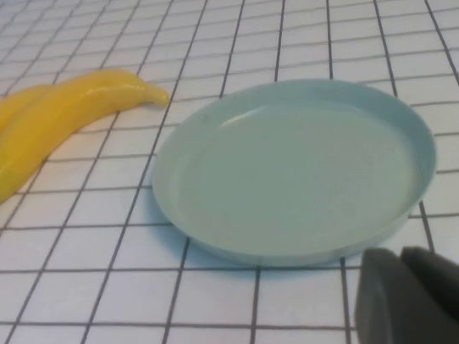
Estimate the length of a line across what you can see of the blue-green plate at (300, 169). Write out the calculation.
Real size ≈ 19.1 cm
Edges: (152, 172), (434, 172)
Size in pixels = 434 − 152 = 282 px
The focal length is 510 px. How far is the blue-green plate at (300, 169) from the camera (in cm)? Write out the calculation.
Distance from the camera = focal length × real size ÷ size in pixels = 510 × 19.1 ÷ 282 = 34.5 cm
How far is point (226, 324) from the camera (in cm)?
28.7
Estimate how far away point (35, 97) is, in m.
0.44
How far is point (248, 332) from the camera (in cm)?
28.0
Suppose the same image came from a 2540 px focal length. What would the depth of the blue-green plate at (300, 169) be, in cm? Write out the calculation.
Distance from the camera = focal length × real size ÷ size in pixels = 2540 × 19.1 ÷ 282 = 172.0 cm
